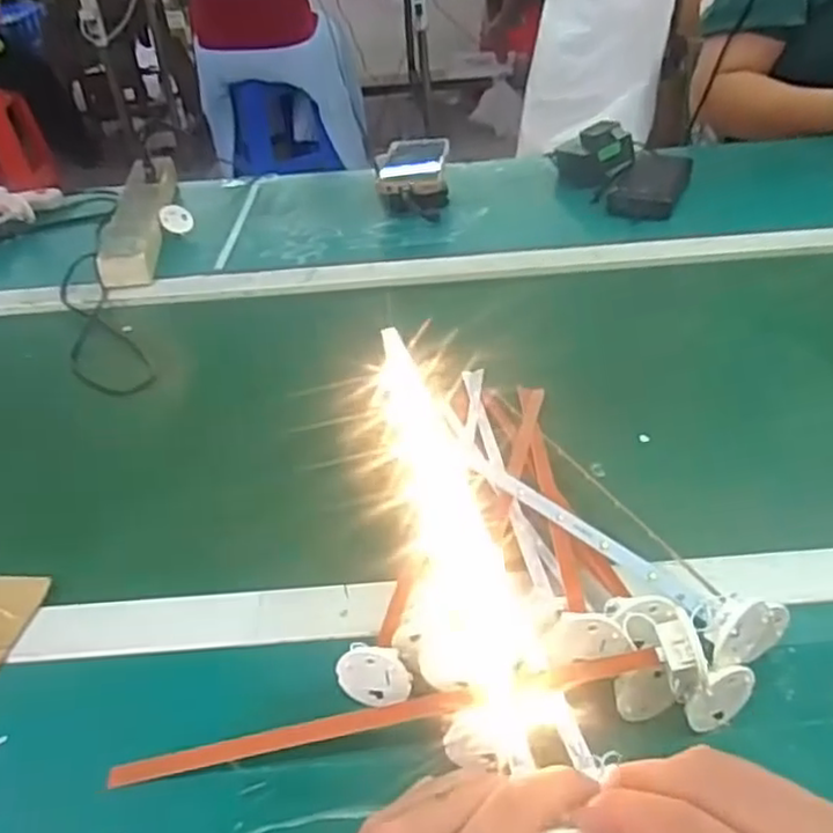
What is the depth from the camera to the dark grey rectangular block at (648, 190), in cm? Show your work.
Opposite edges: (610, 185), (688, 185)
Physical span across the line of sight ~ 9.2 cm
Span in the image = 688 - 610 = 78 px
Focal length ~ 760 px
Depth = focal length * physical span / span in the image = 760 * 9.2 / 78 = 89.6 cm
